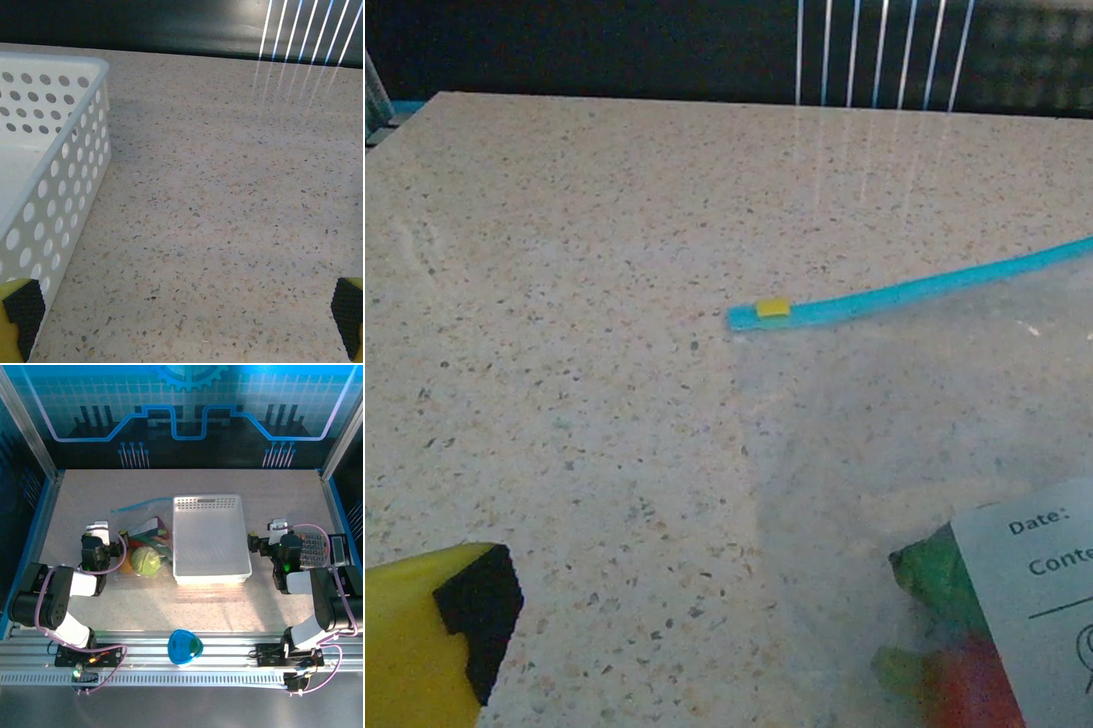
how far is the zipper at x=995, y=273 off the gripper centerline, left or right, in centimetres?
Right 9.0 centimetres.
